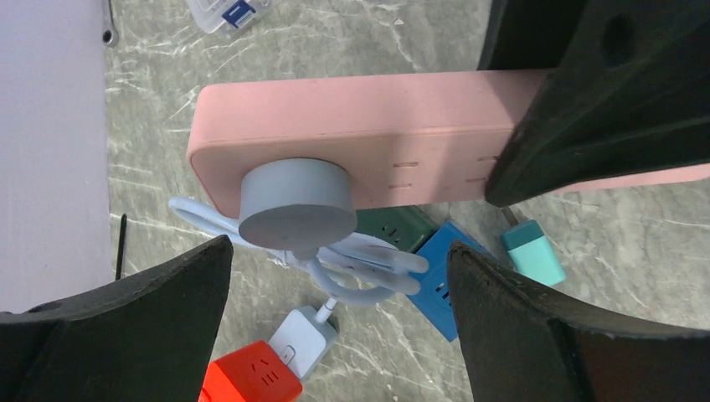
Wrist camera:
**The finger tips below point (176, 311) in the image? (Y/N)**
N.

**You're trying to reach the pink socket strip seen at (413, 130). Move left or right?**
Going by the photo, right.

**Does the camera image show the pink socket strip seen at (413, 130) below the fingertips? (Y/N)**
N.

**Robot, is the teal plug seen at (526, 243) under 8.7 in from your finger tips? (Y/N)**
Y

